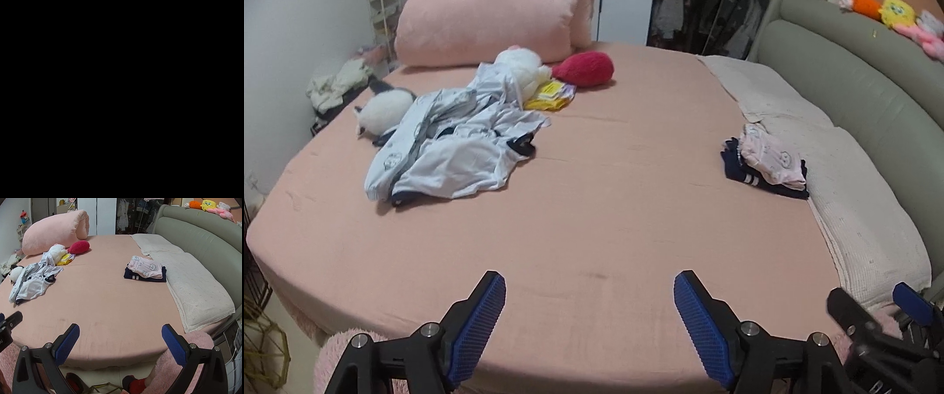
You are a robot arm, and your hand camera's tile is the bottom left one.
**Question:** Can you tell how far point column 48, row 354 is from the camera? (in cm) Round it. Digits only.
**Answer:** 5

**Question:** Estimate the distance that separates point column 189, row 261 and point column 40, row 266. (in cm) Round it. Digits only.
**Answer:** 102

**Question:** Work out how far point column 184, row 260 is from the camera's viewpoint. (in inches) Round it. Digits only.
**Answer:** 24

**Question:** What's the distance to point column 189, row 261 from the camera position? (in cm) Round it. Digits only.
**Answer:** 59

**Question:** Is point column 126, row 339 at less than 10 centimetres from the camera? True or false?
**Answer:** False.

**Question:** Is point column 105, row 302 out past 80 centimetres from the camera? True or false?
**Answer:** False.

